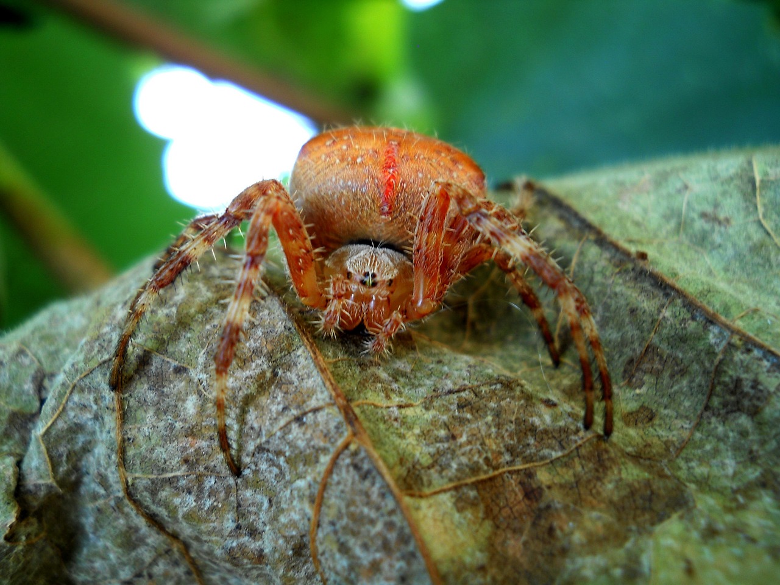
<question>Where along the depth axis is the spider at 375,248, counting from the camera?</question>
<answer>about 3.4 centimetres</answer>
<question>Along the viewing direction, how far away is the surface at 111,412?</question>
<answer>about 2.8 centimetres</answer>
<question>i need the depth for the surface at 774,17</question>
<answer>about 4.6 centimetres</answer>
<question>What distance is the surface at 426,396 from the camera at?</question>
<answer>about 2.8 centimetres</answer>
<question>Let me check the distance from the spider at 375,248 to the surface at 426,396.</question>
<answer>about 1.0 centimetres</answer>
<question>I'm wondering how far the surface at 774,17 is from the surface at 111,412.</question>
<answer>about 4.7 centimetres</answer>
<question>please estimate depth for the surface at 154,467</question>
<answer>about 2.7 centimetres</answer>
